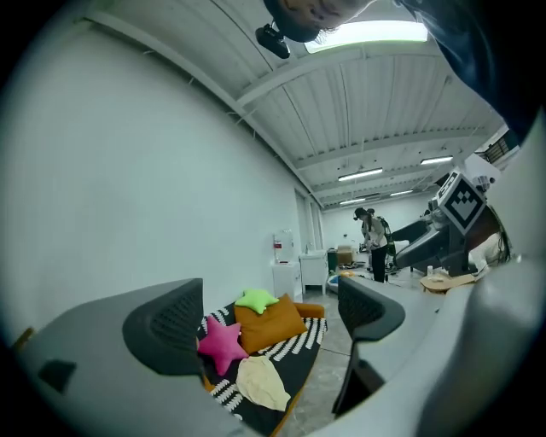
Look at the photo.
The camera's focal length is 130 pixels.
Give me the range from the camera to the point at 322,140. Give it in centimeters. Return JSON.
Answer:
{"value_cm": 239.7}
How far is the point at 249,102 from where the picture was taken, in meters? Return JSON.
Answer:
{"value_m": 1.398}
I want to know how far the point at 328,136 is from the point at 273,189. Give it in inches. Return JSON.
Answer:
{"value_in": 63.5}
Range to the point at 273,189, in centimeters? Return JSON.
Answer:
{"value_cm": 239.5}
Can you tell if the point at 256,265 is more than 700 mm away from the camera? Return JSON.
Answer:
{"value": true}
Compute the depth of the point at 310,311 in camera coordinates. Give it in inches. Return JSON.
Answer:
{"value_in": 41.3}
